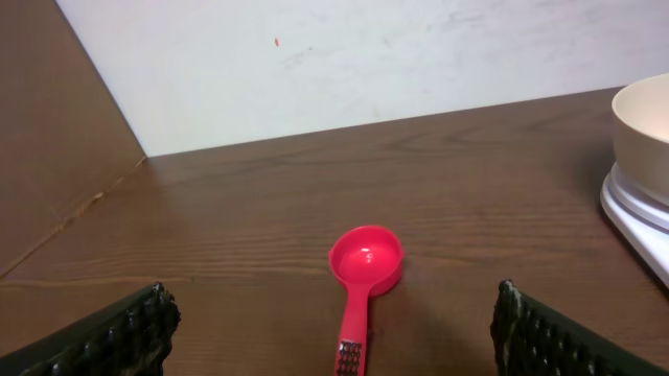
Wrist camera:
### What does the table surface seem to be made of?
It seems to be made of wood.

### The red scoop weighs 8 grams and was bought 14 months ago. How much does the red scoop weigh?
The red scoop weighs 8 grams.

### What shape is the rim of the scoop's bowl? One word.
Round

### Find the depth of the brown board at column 52, row 156. Give it in millimeters.
533 millimeters

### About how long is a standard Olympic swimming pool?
An Olympic swimming pool is 50 meters long.

### Which is closer: the spot at pixel column 214, row 56, the spot at pixel column 510, row 338?
the spot at pixel column 510, row 338

### In terms of distance to the camera, which is greater: the spot at pixel column 598, row 195 or the spot at pixel column 203, row 127?
the spot at pixel column 203, row 127

### How far away does the spot at pixel column 608, row 296 sit from the point where this was shot, in millimeters?
250 millimeters

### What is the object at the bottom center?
A measuring spoon

